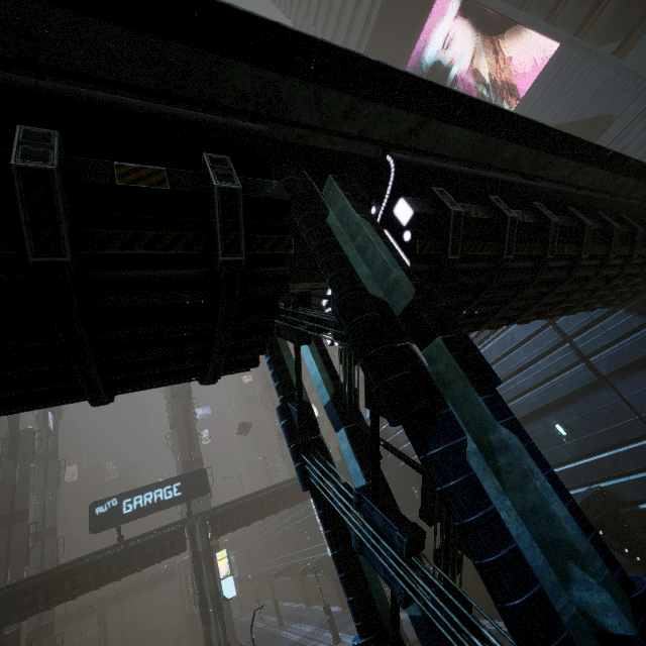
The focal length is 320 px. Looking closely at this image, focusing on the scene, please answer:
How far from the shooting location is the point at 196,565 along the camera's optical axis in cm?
2448

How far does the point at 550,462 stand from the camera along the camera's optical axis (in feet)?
48.3

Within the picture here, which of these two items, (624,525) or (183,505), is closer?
(624,525)

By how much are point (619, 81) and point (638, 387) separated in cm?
1953

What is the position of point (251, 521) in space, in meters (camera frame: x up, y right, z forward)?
(-16.90, -6.06, 27.52)

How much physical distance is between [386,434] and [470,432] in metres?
22.8

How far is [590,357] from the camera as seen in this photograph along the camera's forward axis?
13.0 meters

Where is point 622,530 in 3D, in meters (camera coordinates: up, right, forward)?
(-7.68, 11.08, 11.96)

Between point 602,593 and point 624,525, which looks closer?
point 602,593

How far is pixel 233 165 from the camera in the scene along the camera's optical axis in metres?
3.45

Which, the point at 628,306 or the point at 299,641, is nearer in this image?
the point at 628,306

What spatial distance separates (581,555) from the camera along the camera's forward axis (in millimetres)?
2422

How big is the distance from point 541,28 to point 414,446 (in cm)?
3272

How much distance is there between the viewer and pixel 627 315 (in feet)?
38.4

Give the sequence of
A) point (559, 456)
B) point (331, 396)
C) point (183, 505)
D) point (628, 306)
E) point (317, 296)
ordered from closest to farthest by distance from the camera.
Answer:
point (331, 396) < point (317, 296) < point (628, 306) < point (559, 456) < point (183, 505)

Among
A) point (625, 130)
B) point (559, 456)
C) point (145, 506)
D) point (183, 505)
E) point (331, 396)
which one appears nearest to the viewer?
point (331, 396)

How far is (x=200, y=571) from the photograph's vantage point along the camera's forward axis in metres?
24.4

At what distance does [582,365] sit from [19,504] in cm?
4525

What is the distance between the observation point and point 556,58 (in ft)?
72.1

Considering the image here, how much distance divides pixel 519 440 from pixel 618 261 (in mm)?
7731

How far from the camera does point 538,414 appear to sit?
14.9 m

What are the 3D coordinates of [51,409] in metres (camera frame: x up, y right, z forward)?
(-11.55, -36.26, 43.22)

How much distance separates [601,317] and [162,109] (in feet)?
50.8
